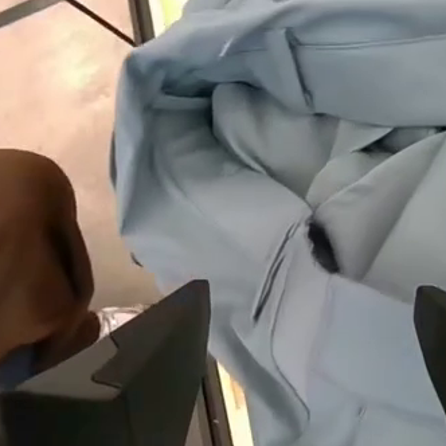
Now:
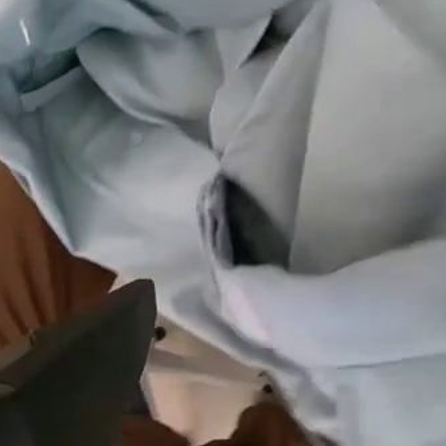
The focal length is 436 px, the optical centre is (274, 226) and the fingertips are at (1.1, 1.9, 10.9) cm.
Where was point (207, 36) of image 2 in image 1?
[327, 122]
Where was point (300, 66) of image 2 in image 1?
[406, 169]
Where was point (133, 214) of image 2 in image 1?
[195, 224]
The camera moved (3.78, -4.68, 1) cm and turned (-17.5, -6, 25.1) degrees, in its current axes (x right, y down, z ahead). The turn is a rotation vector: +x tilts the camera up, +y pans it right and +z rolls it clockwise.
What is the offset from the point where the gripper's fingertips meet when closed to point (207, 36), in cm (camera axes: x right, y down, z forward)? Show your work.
Match in image 1: (327, 122)
Lens distortion: small
With the camera's turn undone = (327, 122) rotated by (17.5, 6, -25.1) degrees = (295, -60)
Disparity in y = -60 - 36 = -96 px
Pixels from centre = -60 - 226 = -286 px
Depth = (focal length · move down - pixels from centre · move ahead) / disparity = (436 · (-4.68) - (-286) · 1) / (-96) = (-2040.48 - (-286)) / (-96) = -1754.48 / (-96) = 18.3 cm
Right of the camera = (x - centre x) · depth / focal length = (207 - 274) · 18.3 / 436 = -2.8 cm
Down from the camera = (y - centre y) · depth / focal length = (36 - 226) · 18.3 / 436 = -8.0 cm
From the fingertips = (right, down, depth) - fingertips = (-2.8, -8.0, 18.3) - (1.1, 1.9, 10.9) = (-3.9, -9.9, 7.4) cm
If I closed now, would that point be between the fingertips? no
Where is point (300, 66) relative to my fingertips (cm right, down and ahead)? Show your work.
Match in image 1: (406, 169)
Lens distortion: small
With the camera's turn undone = (406, 169) rotated by (17.5, 6, -25.1) degrees = (400, -50)
Disparity in y = -50 - 66 = -116 px
Pixels from centre = -50 - 226 = -276 px
Depth = (focal length · move down - pixels from centre · move ahead) / disparity = (436 · (-4.68) - (-276) · 1) / (-116) = (-2040.48 - (-276)) / (-116) = -1764.48 / (-116) = 15.2 cm
Right of the camera = (x - centre x) · depth / focal length = (300 - 274) · 15.2 / 436 = 0.9 cm
Down from the camera = (y - centre y) · depth / focal length = (66 - 226) · 15.2 / 436 = -5.6 cm
From the fingertips = (right, down, depth) - fingertips = (0.9, -5.6, 15.2) - (1.1, 1.9, 10.9) = (-0.2, -7.5, 4.3) cm
If I closed now, would that point be between the fingertips? no
